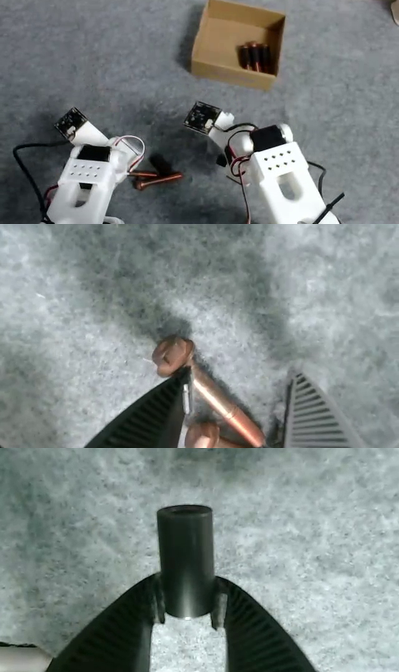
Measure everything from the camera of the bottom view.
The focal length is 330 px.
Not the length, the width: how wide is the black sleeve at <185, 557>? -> Approximately 1.8 cm.
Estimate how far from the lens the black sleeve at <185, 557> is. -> The camera is 10.9 cm from the black sleeve at <185, 557>.
